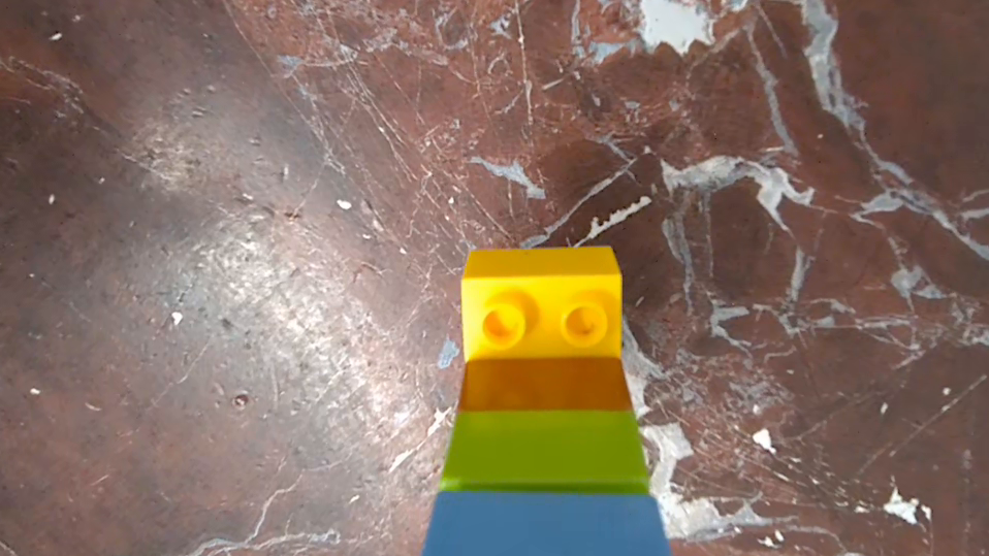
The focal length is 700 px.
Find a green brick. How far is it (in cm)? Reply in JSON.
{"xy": [516, 451], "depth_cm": 11.5}
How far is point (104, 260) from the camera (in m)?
0.196
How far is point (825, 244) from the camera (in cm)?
19.6
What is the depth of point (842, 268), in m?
0.198
